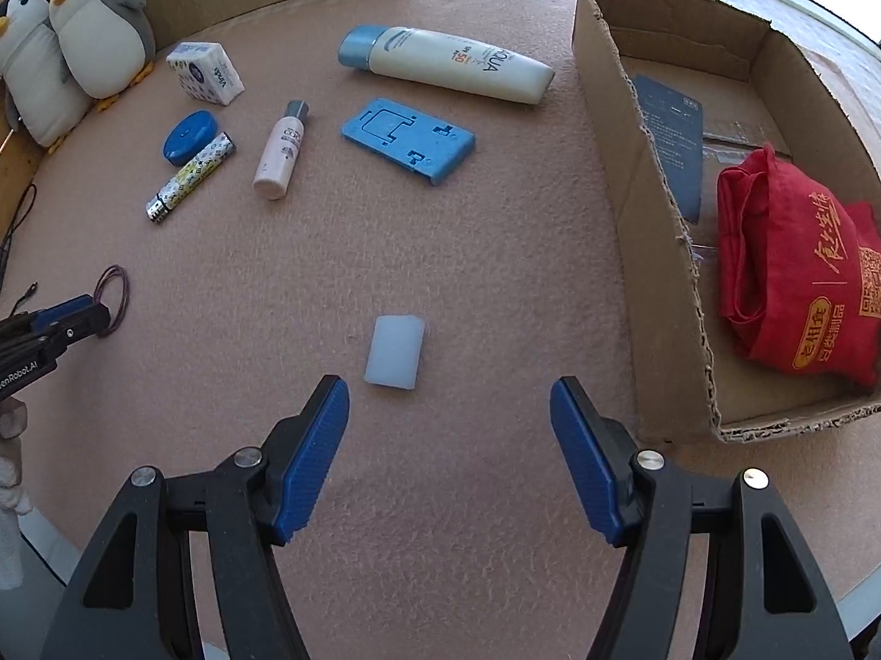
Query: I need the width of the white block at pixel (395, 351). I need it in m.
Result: Probably around 0.022 metres.
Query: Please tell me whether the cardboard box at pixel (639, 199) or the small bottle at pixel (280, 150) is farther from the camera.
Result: It's the small bottle.
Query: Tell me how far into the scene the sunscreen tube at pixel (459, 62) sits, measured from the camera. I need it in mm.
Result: I'd say 200 millimetres.
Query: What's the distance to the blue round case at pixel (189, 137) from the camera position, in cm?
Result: That's 22.6 centimetres.
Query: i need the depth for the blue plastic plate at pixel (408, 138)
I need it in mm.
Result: 201 millimetres or so.
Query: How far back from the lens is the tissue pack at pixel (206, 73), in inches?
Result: I'd say 8.6 inches.
